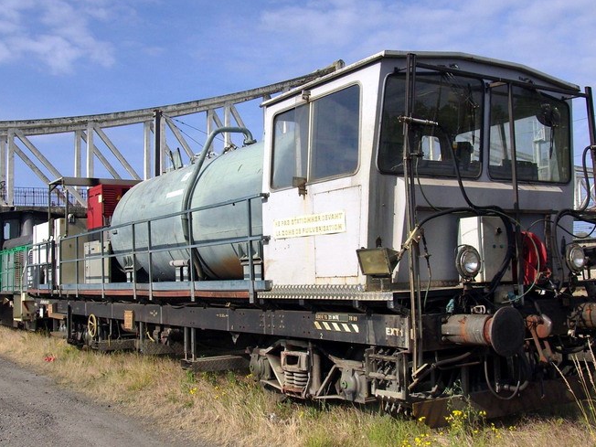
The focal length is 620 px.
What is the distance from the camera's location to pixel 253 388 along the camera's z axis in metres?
7.63

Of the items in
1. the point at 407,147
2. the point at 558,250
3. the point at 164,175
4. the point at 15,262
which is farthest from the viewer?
the point at 15,262

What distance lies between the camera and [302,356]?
6.21m

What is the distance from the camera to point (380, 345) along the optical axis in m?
5.20

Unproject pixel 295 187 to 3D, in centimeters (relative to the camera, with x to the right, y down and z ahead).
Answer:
(-2, -35, 613)

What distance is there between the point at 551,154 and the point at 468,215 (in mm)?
1565

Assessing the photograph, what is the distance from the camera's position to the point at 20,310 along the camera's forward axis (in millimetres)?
15374

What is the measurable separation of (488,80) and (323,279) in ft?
7.98

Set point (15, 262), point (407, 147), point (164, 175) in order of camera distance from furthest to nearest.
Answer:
point (15, 262)
point (164, 175)
point (407, 147)

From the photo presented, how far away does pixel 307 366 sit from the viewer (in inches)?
243

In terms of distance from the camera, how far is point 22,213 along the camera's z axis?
20.3m

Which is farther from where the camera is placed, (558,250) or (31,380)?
(31,380)

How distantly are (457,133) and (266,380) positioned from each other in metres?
3.38

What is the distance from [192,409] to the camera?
734 cm

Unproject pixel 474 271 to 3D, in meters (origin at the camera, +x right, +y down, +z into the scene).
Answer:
(1.46, 0.39, 5.12)

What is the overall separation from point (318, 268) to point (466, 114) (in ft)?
6.50

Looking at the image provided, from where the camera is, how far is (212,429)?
21.4ft

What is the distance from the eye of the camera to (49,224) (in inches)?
527

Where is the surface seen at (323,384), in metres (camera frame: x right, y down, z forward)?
(0.24, 1.56, 6.01)

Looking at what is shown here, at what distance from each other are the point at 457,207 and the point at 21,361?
10156 millimetres

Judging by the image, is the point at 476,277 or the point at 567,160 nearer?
the point at 476,277

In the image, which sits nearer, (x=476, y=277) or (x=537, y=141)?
(x=476, y=277)

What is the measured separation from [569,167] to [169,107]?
1758 inches
